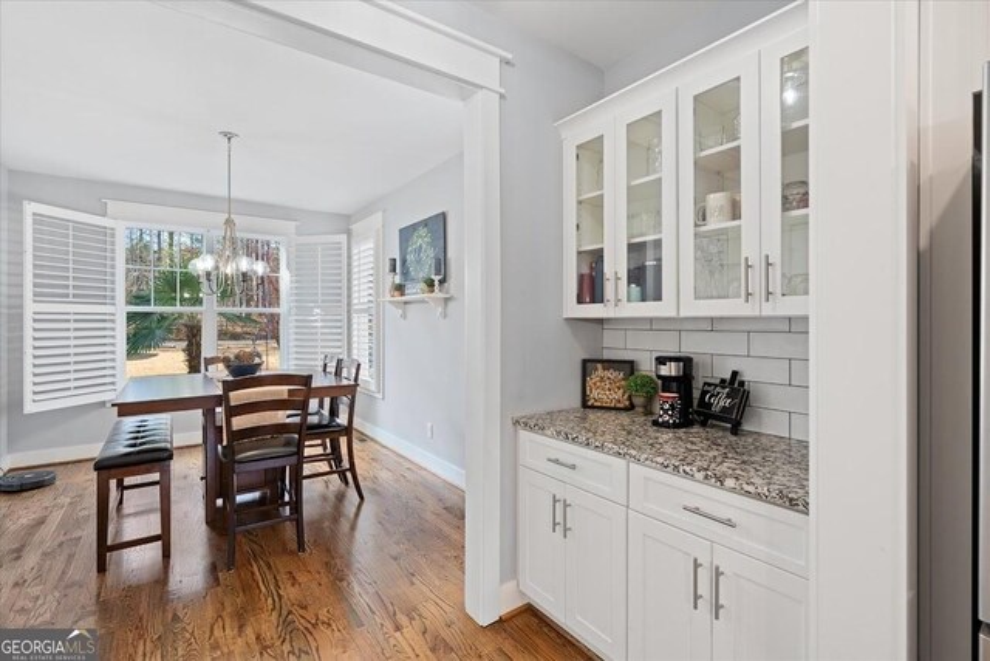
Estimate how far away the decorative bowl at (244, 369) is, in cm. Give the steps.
Opposite edges: (227, 370), (262, 365)
Physical size ≈ 24.9 cm
Size in pixels = √((262 - 227)² + (370 - 365)²) = 35 px
Focal length ≈ 480 px
Distance from the camera = focal length · physical size / size in pixels = 480 · 24.9 / 35 = 341.5 cm
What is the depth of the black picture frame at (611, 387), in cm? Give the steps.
Opposite edges: (581, 371), (634, 371)
Physical size ≈ 25.9 cm
Size in pixels = 634 - 581 = 53 px
Distance from the camera = focal length · physical size / size in pixels = 480 · 25.9 / 53 = 234.6 cm
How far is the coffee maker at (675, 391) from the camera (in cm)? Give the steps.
Opposite edges: (673, 355), (673, 428)
Physical size ≈ 29.4 cm
Size in pixels = 428 - 355 = 73 px
Distance from the camera = focal length · physical size / size in pixels = 480 · 29.4 / 73 = 193.3 cm
